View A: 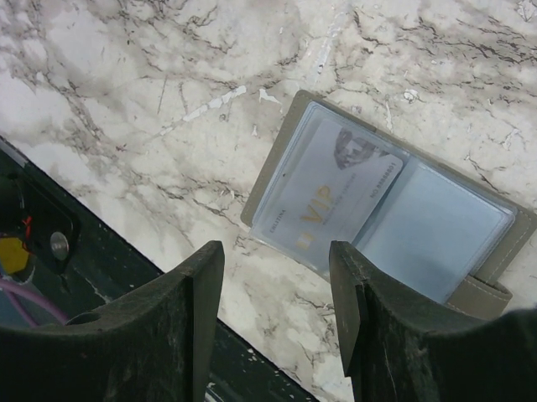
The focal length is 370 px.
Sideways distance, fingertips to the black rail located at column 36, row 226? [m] 0.267 to the left
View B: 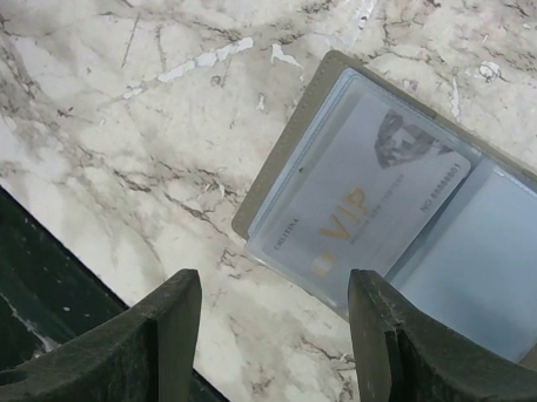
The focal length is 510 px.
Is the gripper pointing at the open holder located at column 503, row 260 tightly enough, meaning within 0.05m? nope
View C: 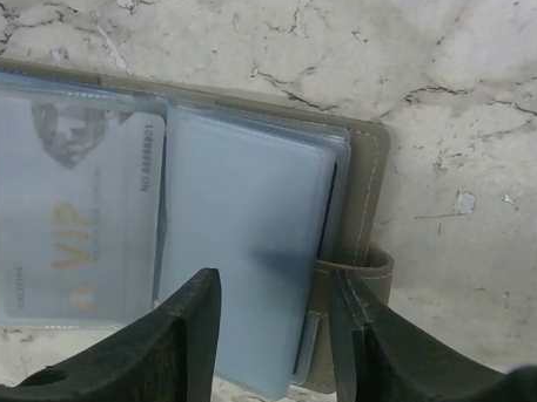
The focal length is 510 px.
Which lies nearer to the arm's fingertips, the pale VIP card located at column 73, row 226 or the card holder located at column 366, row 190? card holder
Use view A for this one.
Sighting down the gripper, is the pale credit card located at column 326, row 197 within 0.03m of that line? nope
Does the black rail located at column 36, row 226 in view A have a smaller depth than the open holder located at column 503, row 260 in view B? nope
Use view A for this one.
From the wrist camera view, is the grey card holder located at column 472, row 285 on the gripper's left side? nope
